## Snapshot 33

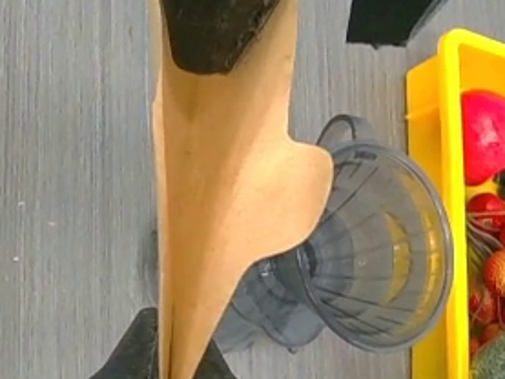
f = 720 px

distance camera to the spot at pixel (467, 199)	640 millimeters.
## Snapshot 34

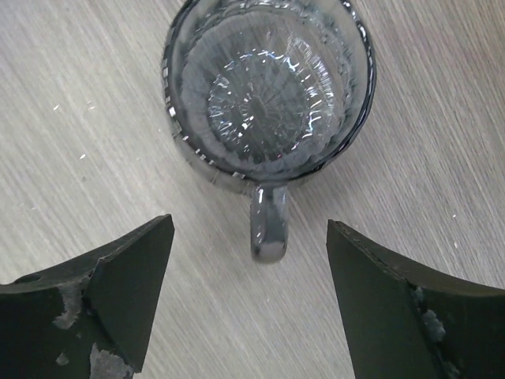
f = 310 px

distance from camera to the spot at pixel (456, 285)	71 millimeters.
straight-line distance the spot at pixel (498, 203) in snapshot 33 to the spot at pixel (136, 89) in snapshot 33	331 millimeters.
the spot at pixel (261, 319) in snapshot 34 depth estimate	224 millimeters.
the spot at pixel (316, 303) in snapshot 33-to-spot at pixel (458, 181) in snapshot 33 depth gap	231 millimeters.
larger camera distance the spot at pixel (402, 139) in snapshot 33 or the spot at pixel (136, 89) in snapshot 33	The spot at pixel (402, 139) in snapshot 33.
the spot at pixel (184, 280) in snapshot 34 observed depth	217 millimeters.
